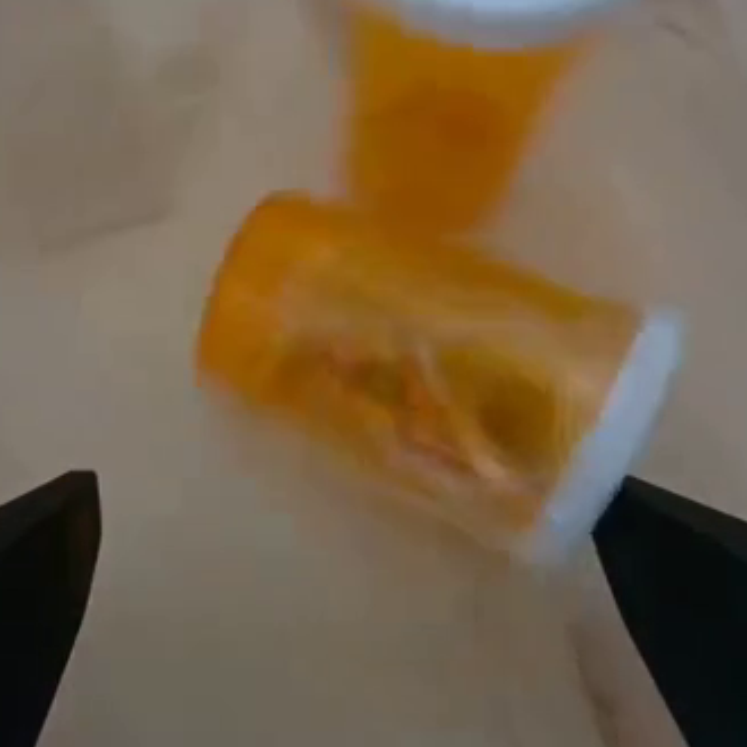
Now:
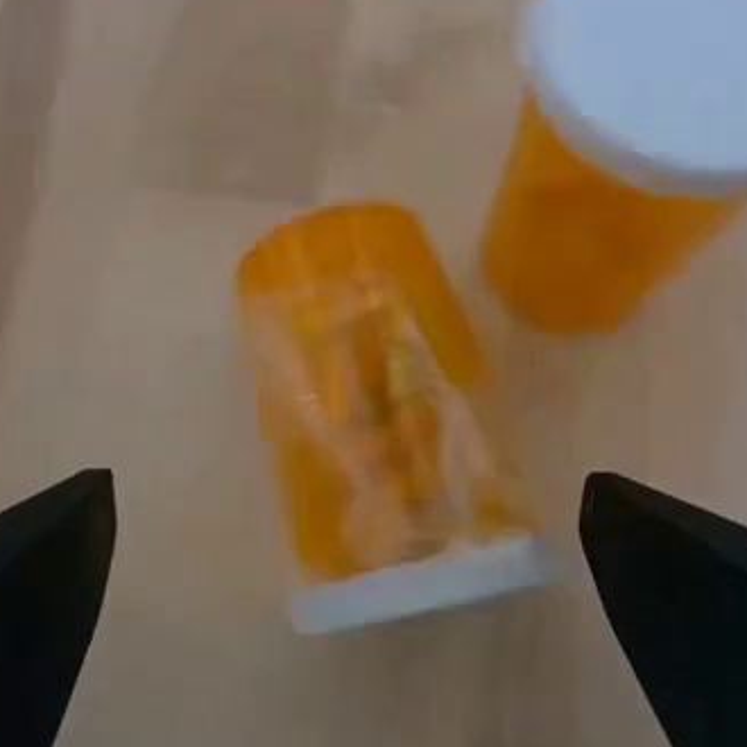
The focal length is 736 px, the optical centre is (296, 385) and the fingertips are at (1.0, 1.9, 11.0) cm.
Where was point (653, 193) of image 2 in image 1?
[502, 50]
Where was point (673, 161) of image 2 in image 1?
[512, 9]
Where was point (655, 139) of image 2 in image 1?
out of view
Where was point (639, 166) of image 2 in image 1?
[481, 26]
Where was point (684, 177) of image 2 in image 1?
[527, 22]
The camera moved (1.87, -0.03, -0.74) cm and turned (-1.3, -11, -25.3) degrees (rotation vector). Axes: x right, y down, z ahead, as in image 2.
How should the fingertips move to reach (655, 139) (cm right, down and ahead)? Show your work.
Match in image 1: out of view, so can't triangulate
Depth by eye ≈ 9.3 cm
Right of the camera = (x - centre x) * depth / focal length = (655 - 296) * 9.3 / 736 = 4.5 cm
Down from the camera = (y - centre y) * depth / focal length = (139 - 385) * 9.3 / 736 = -3.1 cm
Offset = (right, down, depth) - fingertips = (4.5, -3.1, 9.3) - (1.0, 1.9, 11.0) = (3.5, -5.0, -1.7) cm
Would the fingertips close on that exact spot? no
